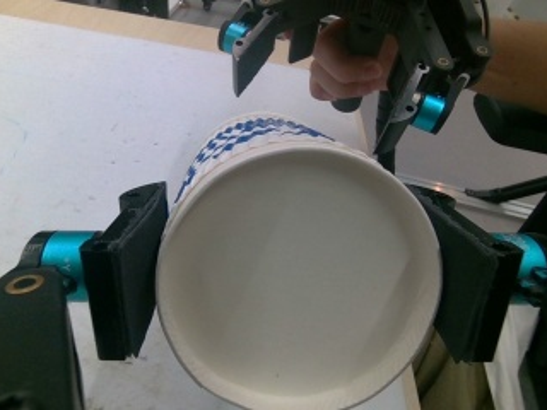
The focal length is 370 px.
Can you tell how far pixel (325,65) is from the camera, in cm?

24.6

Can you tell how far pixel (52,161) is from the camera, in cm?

29.0

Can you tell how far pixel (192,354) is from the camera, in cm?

8.3

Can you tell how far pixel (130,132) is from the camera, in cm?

33.1

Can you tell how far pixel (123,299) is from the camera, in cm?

7.3

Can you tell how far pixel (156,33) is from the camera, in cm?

48.3

